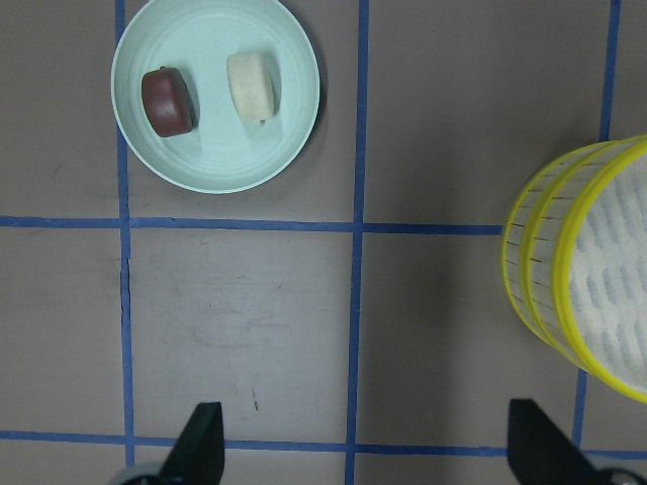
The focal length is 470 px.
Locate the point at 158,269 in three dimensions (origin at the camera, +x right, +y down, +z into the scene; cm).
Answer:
(-17.7, 2.9, 48.8)

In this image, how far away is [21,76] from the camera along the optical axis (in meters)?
0.470

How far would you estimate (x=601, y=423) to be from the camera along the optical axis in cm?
49.5

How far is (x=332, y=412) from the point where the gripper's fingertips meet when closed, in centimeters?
36.2

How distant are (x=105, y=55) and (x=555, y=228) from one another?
451 millimetres

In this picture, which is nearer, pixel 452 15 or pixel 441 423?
pixel 452 15

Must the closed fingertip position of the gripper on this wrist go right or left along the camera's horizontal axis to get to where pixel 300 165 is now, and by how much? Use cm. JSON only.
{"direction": "left", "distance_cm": 3.9}

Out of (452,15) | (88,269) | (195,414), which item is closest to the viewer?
(195,414)

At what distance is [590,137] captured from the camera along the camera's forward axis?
1.523 feet

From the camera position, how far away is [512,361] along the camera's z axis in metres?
0.490

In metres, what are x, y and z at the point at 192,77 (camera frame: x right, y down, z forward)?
(-0.134, -0.163, 0.463)

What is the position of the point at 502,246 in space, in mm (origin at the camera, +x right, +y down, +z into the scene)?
(177, 4, 472)

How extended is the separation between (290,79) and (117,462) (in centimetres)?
45.0

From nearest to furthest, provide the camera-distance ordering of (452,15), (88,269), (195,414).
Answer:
(195,414) → (452,15) → (88,269)

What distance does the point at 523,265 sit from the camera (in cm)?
42.3

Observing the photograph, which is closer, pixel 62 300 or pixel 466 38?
pixel 466 38

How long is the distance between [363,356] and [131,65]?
37.3cm

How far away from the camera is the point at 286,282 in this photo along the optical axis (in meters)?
0.487

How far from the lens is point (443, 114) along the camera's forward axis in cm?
46.5

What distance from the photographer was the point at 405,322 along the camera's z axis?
1.603ft

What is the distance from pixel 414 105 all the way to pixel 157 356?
1.225 feet

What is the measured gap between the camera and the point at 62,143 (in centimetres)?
47.6

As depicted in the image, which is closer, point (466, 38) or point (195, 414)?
point (195, 414)

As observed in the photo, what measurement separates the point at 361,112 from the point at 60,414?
17.98 inches

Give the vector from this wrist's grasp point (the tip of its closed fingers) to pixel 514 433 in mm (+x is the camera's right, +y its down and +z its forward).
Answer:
(45, 0, -19)

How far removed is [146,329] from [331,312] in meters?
0.197

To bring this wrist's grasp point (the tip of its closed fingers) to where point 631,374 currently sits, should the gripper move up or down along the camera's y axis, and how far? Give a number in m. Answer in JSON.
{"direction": "down", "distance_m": 0.053}
